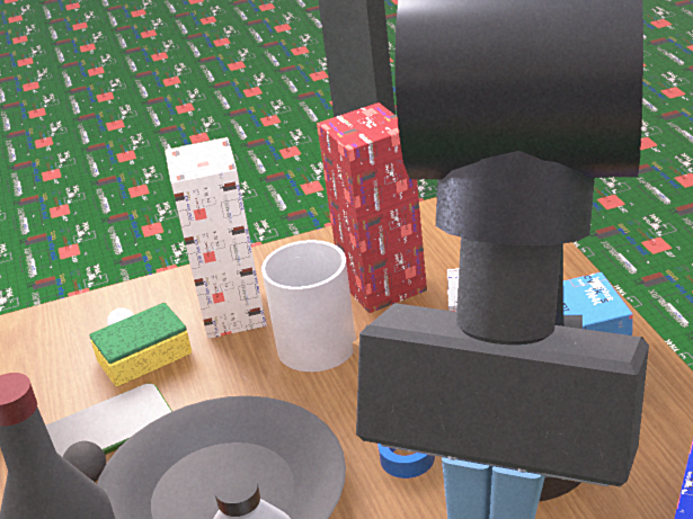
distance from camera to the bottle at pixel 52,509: 29.0 inches
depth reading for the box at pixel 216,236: 45.7 inches
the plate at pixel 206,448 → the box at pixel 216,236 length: 8.4 inches
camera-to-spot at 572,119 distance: 18.8 inches
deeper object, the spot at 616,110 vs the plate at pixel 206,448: The plate at pixel 206,448
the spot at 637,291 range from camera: 103.9 inches
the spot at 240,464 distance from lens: 41.7 inches
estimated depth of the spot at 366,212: 45.8 inches
